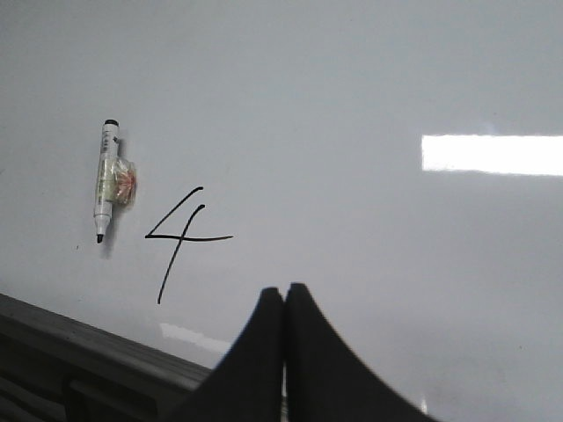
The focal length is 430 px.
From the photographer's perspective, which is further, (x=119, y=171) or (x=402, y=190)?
(x=119, y=171)

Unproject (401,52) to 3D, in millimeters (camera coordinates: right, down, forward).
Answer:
(95, -122, 354)

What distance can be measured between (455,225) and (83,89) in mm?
460

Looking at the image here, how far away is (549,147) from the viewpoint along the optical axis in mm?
282

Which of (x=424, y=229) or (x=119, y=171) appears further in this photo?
(x=119, y=171)

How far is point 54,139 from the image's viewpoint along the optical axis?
20.38 inches

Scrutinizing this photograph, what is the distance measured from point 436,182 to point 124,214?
0.289 meters

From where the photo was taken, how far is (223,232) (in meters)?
0.365

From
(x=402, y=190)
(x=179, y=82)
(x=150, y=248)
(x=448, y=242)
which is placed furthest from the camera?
(x=179, y=82)

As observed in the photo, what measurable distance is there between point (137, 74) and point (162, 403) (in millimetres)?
351

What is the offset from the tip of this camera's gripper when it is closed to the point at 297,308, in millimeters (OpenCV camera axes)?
(2, -7, -19)

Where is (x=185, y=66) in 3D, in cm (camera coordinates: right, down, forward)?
(-10.8, -14.7, 46.8)

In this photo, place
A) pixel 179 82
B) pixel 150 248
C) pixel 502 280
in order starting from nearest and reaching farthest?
pixel 502 280 < pixel 150 248 < pixel 179 82

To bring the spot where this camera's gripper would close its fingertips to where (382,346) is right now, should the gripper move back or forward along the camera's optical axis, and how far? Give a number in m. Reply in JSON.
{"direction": "forward", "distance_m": 0.164}

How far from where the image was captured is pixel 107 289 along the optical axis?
392 millimetres

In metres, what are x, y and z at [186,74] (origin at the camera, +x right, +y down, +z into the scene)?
(-0.105, -0.137, 0.464)

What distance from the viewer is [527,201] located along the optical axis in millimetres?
277

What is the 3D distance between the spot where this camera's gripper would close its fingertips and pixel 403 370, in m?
0.186

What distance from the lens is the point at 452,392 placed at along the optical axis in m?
0.256

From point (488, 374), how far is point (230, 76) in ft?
1.102

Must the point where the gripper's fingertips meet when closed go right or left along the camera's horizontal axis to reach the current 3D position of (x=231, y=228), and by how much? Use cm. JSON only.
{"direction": "left", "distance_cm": 4.6}

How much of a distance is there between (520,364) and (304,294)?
0.205m

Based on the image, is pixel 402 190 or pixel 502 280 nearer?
pixel 502 280

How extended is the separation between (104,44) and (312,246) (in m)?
0.402

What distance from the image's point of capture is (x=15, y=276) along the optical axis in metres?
0.450

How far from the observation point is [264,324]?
0.300 ft

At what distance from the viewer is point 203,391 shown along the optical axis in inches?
2.72
